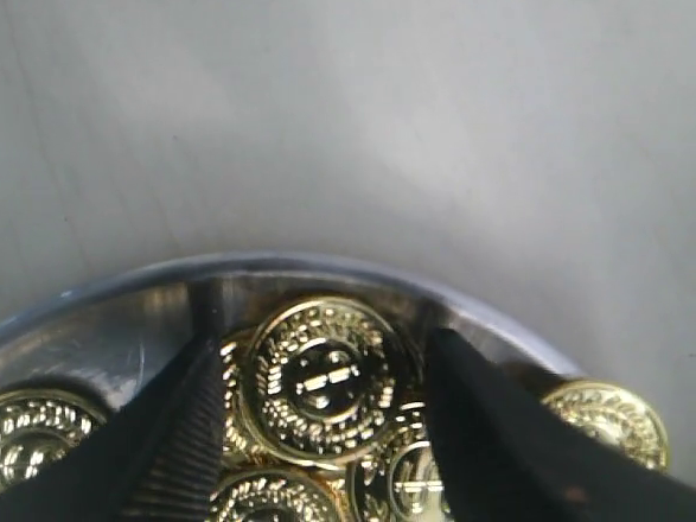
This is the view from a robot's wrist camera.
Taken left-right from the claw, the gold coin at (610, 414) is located 2.2 inches right.
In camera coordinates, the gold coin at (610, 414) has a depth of 4.6 inches.
